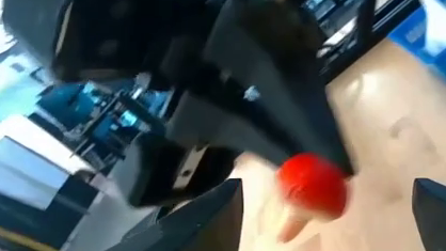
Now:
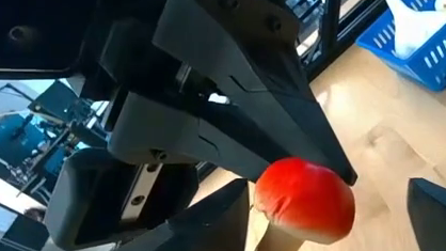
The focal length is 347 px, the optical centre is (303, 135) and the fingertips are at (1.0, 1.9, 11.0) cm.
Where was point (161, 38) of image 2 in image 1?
[209, 54]
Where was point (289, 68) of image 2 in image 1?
[310, 76]
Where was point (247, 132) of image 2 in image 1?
[272, 129]
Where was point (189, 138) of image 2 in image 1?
[227, 130]
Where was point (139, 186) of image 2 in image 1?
[188, 162]
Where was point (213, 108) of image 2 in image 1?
[247, 106]
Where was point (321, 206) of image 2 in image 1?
[323, 195]
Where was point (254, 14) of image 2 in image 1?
[284, 29]
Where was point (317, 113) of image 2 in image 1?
[328, 117]
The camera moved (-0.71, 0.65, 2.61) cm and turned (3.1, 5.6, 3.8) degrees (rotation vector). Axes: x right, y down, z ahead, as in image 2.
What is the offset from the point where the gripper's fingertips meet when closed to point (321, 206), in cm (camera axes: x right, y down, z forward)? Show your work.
Match in image 1: (323, 195)
Lens distortion: small
Without the rotation = (323, 195) rotated by (-3.1, -5.6, -3.8) degrees = (294, 214)
Parallax in x = 294 - 321 = -27 px
Pixels from centre = 294 - 303 = -9 px
Depth = (focal length * move right - pixels from centre * move ahead) / parallax = (347 * (-0.71) - (-9) * 2.61) / (-27) = (-246.37 - (-23.49)) / (-27) = -222.88 / (-27) = 8.3 cm
Right of the camera = (x - centre x) * depth / focal length = (321 - 303) * 8.3 / 347 = 0.4 cm
Down from the camera = (y - centre y) * depth / focal length = (206 - 135) * 8.3 / 347 = 1.7 cm
Offset = (right, down, depth) - fingertips = (0.4, 1.7, 8.3) - (1.0, 1.9, 11.0) = (-0.6, -0.2, -2.7) cm
Between the fingers? maybe
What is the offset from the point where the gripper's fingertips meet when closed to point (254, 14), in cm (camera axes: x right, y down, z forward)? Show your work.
Match in image 1: (284, 29)
Lens distortion: small
Without the rotation = (284, 29) rotated by (-3.1, -5.6, -3.8) degrees = (244, 51)
Parallax in y = 51 - 14 = 37 px
Pixels from centre = 51 - 135 = -84 px
Depth = (focal length * move down - pixels from centre * move ahead) / parallax = (347 * 0.65 - (-84) * 2.61) / 37 = (225.55 - (-219.24)) / 37 = 444.79 / 37 = 12.0 cm
Right of the camera = (x - centre x) * depth / focal length = (254 - 303) * 12.0 / 347 = -1.7 cm
Down from the camera = (y - centre y) * depth / focal length = (14 - 135) * 12.0 / 347 = -4.2 cm
Offset = (right, down, depth) - fingertips = (-1.7, -4.2, 12.0) - (1.0, 1.9, 11.0) = (-2.7, -6.1, 1.0) cm
Between the fingers? no
